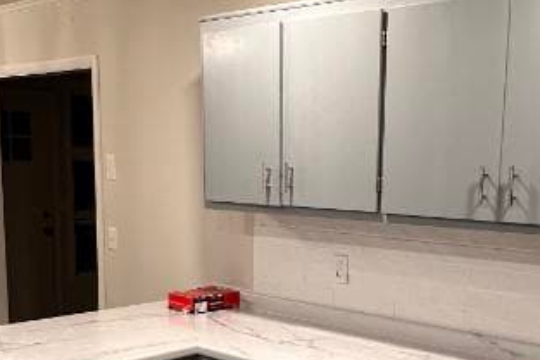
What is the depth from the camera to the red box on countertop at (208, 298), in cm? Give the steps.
Edges: (165, 302), (241, 296)
Real size across the line of sight ≈ 34.8 cm
Size in the image = √((241 − 165)² + (302 − 296)²) = 76 px
Focal length ≈ 750 px
Depth = focal length × real size ÷ size in the image = 750 × 34.8 ÷ 76 = 343.4 cm
